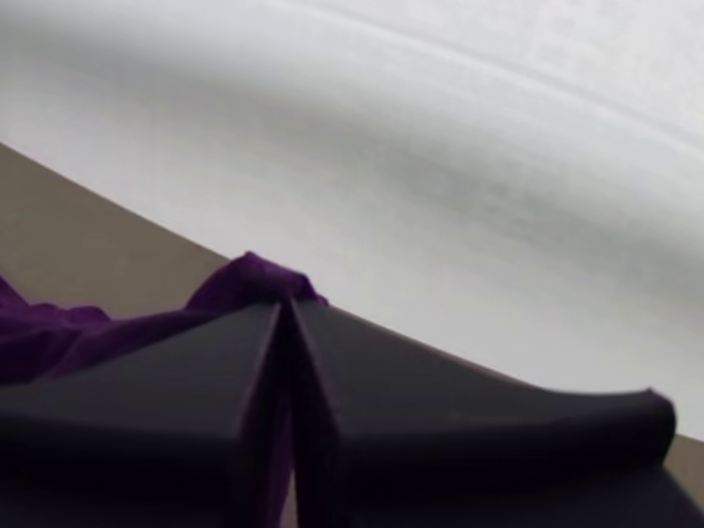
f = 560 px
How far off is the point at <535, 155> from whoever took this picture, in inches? 16.6
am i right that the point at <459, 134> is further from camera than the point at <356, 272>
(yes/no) No
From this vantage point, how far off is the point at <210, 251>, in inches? 18.6
